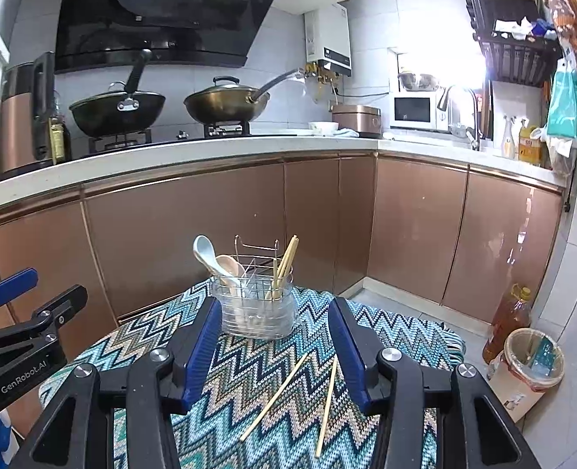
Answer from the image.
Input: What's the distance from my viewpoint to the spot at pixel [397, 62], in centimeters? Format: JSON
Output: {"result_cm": 142.0}
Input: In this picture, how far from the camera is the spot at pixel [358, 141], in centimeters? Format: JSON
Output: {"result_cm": 104.1}
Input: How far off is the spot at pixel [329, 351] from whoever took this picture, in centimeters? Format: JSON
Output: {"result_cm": 43.1}
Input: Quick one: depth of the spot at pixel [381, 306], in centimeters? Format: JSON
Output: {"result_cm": 128.2}
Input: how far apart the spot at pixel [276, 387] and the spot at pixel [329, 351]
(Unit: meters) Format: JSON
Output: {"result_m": 0.121}
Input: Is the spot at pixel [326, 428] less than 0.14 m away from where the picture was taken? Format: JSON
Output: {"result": false}
